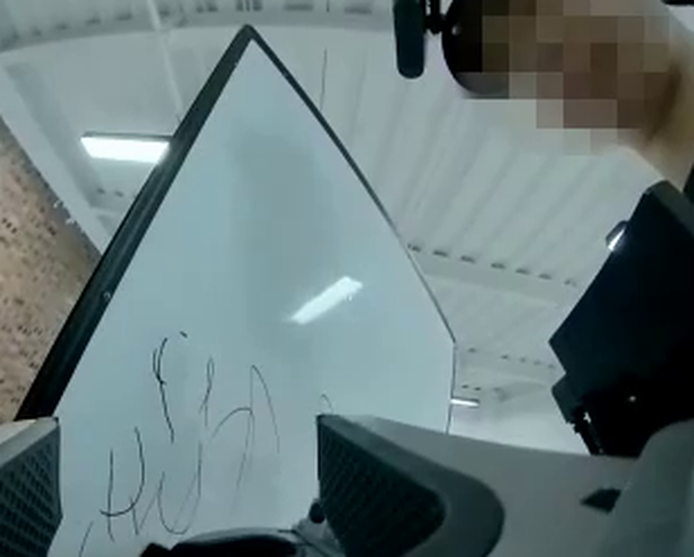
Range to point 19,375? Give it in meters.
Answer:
1.910 m.
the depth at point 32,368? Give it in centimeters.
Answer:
207.1 cm.
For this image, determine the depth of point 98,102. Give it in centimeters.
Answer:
167.5 cm.
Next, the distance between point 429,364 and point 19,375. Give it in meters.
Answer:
3.090 m.
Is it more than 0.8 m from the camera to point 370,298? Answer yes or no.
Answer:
No.
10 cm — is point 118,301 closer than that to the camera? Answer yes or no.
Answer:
No.
